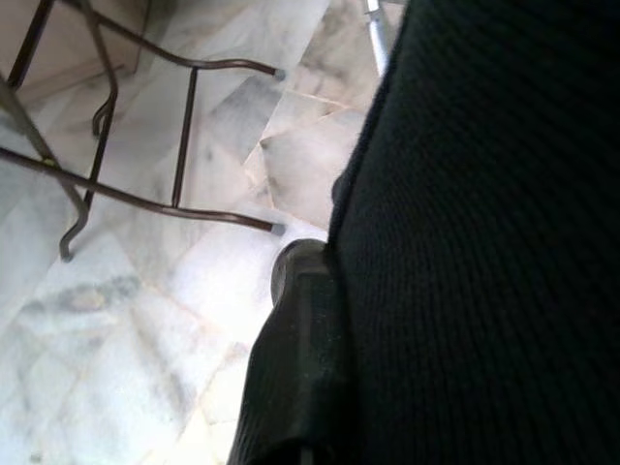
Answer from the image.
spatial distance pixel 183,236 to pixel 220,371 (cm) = 33
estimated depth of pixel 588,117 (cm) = 6
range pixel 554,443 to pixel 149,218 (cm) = 103
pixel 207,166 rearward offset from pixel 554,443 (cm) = 93
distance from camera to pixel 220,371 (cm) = 78
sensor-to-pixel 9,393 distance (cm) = 91
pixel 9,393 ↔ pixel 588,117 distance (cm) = 121
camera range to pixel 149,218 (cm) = 98
